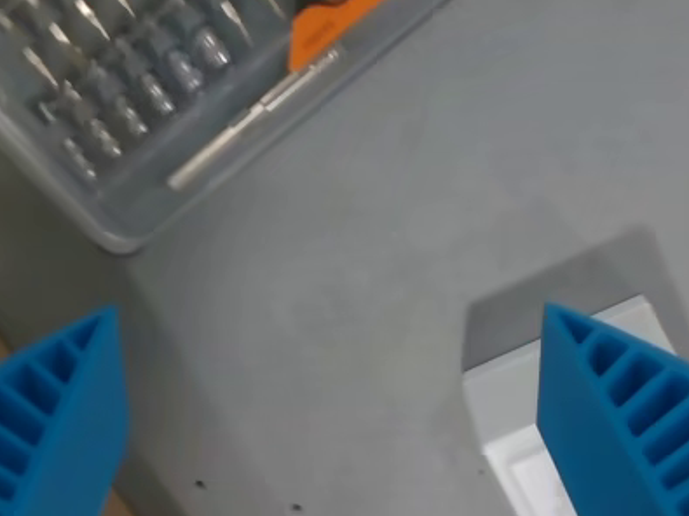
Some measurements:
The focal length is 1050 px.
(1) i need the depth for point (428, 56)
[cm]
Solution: 31.1 cm
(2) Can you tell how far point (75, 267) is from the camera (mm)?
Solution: 336 mm
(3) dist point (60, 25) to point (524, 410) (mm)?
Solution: 172 mm
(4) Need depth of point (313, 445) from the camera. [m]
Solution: 0.364 m
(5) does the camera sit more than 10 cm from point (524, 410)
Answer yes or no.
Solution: yes
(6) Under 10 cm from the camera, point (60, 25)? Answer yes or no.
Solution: no
